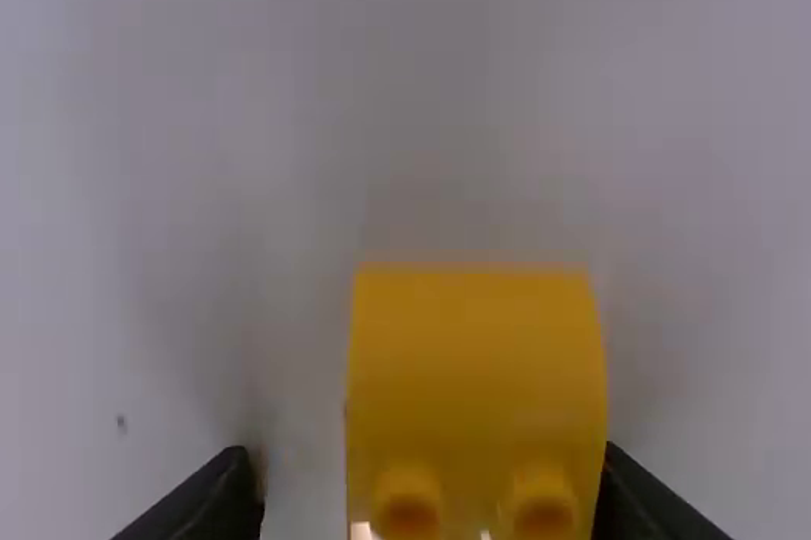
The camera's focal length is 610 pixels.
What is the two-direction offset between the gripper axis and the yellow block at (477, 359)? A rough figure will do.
Slide 0 inches right and 1 inch up.

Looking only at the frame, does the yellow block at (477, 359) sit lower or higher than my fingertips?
In the frame, the yellow block at (477, 359) appears higher than the fingertips.

